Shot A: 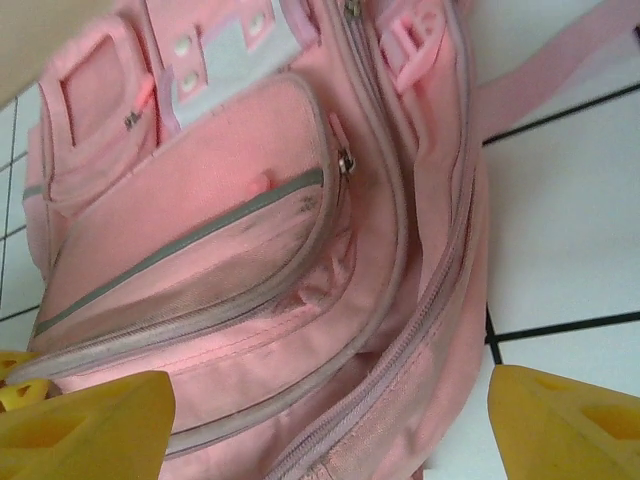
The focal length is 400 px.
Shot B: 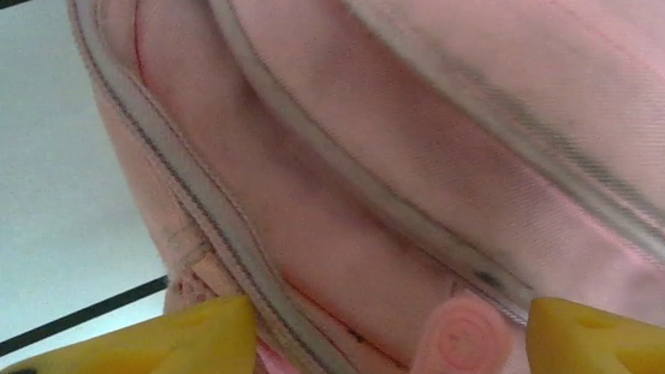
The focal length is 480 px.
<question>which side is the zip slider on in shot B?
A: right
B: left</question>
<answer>A</answer>
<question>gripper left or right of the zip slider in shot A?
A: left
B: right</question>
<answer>B</answer>
